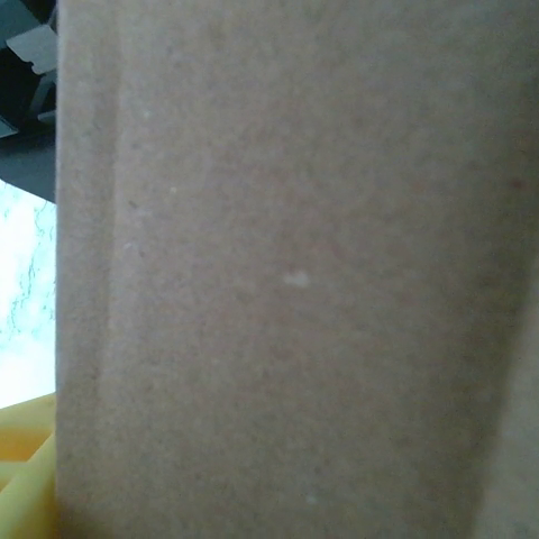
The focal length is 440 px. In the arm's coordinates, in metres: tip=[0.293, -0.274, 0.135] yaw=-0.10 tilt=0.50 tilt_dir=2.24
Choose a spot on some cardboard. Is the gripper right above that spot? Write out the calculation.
Cardboard: pixel (322, 309)
Going straight down, the gripper lands at: (234, 404)
Error right in the image ≈ 0.024 m
Error up in the image ≈ 0.033 m
Image right, in the arm's axes = (cos(yaw), sin(yaw)) = (cos(-0.10), sin(-0.10)) = (0.995, -0.100)
Image up, in the arm's axes = (-sin(yaw), cos(yaw)) = (0.100, 0.995)
Move = error right × image right + error up × image up = 0.024 × (0.995, -0.100) + 0.033 × (0.100, 0.995) = (0.027, 0.030) m
Goal = tip + move = (0.293, -0.274) + (0.027, 0.030) = (0.320, -0.244) m
Distance to move = √(0.027² + 0.030²) = 0.040 m
Lined up (within 0.02 m)? 0.040 ≥ 0.02, so no
